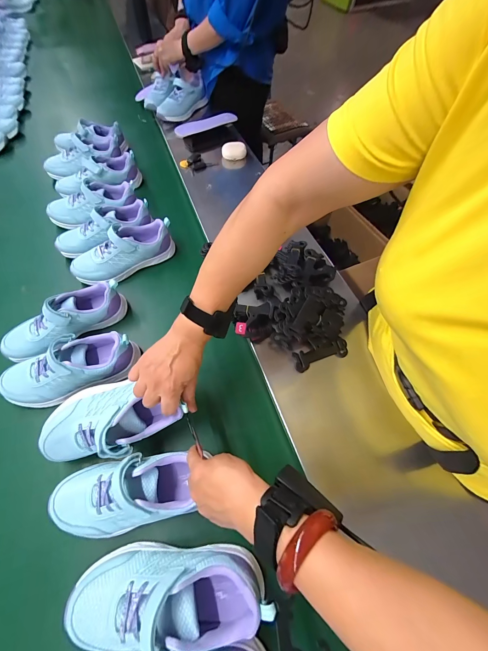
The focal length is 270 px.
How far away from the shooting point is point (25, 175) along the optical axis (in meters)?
0.874

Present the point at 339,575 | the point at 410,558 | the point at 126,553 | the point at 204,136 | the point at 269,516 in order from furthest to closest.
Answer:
the point at 204,136, the point at 410,558, the point at 126,553, the point at 269,516, the point at 339,575

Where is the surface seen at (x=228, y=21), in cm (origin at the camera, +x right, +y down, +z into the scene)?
(-5.1, -87.8, 71.6)

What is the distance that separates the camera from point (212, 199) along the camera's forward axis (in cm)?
70.6

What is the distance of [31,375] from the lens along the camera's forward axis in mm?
429

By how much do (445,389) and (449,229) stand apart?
0.117 metres

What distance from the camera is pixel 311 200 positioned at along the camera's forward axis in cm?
27.4

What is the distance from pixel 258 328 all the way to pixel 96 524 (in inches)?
14.77

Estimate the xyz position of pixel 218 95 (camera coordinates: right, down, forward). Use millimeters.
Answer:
(-99, -816, 893)

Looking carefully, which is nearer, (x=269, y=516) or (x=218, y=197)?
(x=269, y=516)

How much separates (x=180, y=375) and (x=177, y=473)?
0.172 m

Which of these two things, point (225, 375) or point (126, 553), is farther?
point (225, 375)

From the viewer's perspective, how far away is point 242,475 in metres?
0.294

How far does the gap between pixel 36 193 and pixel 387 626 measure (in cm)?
131.7

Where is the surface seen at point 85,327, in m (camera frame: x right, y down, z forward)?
(-0.319, 0.003, 0.502)

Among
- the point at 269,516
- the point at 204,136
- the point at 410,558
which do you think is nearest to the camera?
the point at 269,516

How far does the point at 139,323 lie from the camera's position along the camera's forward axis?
57.5 cm

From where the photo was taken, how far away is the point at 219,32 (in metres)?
0.749

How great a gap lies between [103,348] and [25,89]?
1489 mm

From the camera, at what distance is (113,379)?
480 millimetres

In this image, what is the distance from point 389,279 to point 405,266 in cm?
1.7

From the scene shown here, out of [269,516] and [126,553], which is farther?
[126,553]

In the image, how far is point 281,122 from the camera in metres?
1.217
